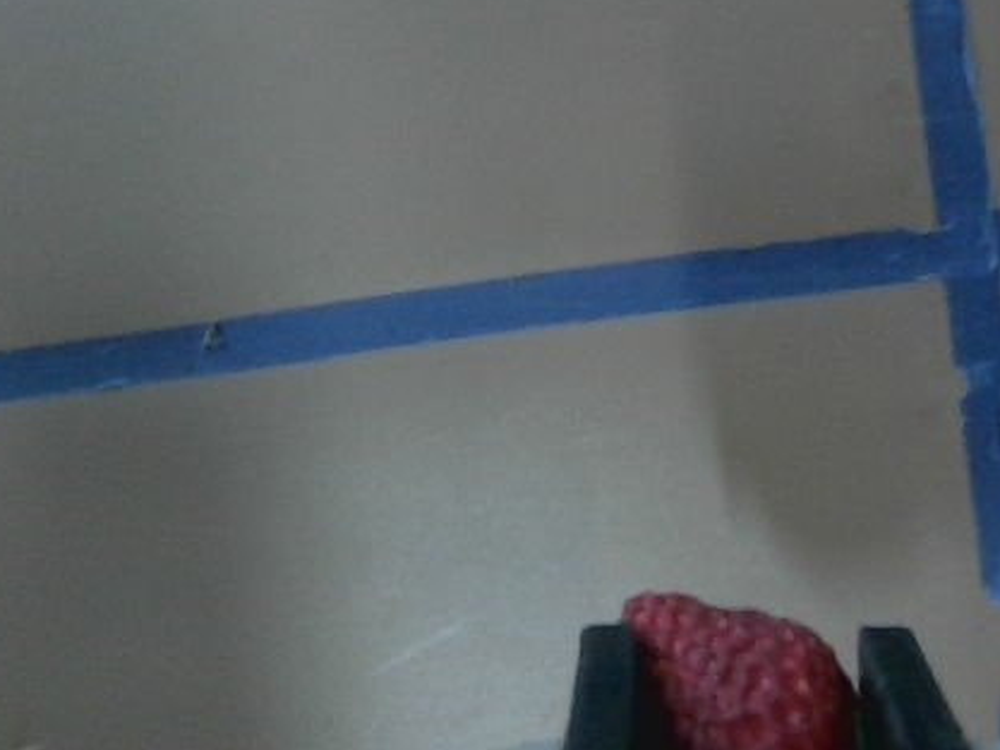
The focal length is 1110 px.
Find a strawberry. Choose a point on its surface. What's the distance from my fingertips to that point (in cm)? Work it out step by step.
Where the fingertips would meet: at (747, 696), depth ≈ 16.0 cm
Strawberry: at (744, 724), depth ≈ 14.3 cm
Forward = object depth - fingertip depth = 14.3 - 16.0 = -1.7 cm
Right of the fingertips ≈ -0.2 cm
Down from the fingertips ≈ -0.3 cm
Total distance = sqrt(forward^2 + right^2 + down^2) = sqrt((-1.7)^2 + (-0.2)^2 + (-0.3)^2) = 1.7 cm
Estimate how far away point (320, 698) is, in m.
0.21
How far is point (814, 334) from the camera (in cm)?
19.4
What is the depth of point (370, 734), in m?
0.21
